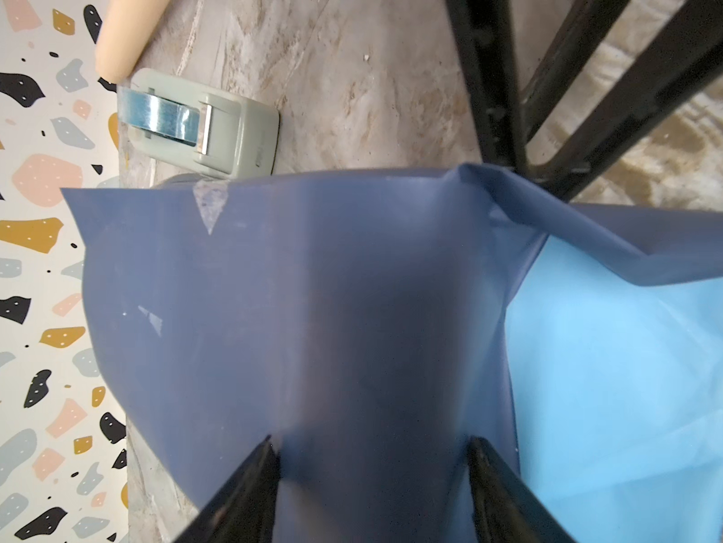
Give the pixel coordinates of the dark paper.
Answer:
(322,306)

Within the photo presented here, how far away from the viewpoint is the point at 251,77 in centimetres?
22.7

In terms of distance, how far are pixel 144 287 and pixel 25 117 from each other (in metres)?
0.402

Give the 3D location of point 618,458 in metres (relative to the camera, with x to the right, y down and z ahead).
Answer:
(0.085, 0.057, 0.093)

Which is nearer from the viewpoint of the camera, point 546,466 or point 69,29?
point 546,466

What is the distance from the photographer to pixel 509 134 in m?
0.066

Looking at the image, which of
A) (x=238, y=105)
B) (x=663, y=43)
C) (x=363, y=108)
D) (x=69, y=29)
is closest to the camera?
(x=663, y=43)

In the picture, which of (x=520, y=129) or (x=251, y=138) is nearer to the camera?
(x=520, y=129)

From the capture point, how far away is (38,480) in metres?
0.394

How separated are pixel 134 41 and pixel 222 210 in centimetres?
33.3

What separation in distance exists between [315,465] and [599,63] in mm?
152

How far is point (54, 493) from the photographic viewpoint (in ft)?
1.332

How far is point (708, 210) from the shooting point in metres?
0.087

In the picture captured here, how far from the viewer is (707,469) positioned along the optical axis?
0.270 ft

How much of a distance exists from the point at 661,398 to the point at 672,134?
7.7 cm

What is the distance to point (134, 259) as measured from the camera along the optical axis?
154 millimetres

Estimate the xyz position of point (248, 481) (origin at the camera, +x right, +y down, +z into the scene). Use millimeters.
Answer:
(-28, 49, 75)

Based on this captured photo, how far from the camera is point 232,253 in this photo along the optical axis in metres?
0.106
